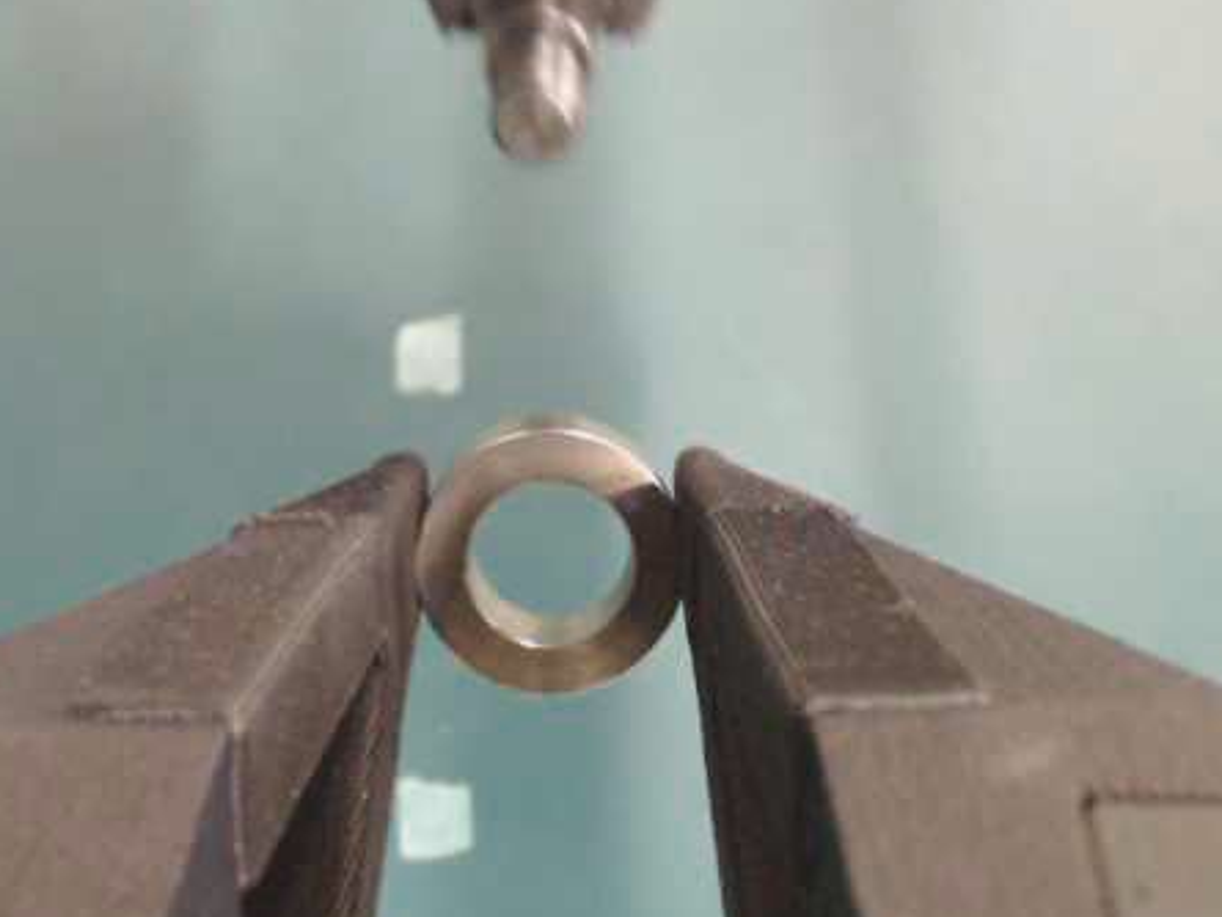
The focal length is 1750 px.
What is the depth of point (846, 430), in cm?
30.4
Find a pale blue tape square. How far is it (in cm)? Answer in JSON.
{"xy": [430, 353], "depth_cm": 30.5}
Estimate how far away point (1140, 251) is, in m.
0.325
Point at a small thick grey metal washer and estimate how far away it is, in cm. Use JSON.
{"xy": [551, 552], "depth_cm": 29.0}
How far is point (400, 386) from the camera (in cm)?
30.2
